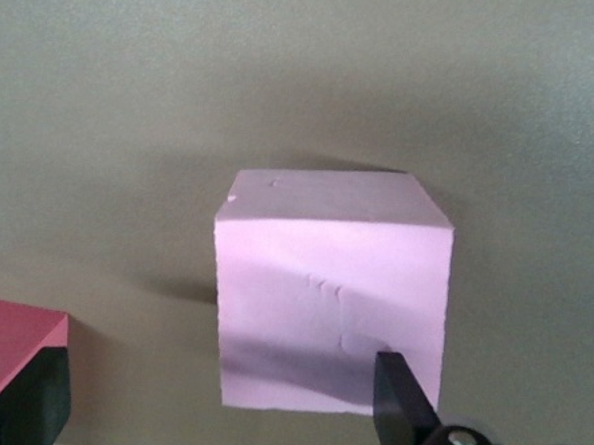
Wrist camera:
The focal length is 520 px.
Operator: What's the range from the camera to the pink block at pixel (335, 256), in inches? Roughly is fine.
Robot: It's roughly 6 in from the lens.
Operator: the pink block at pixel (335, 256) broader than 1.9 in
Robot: yes
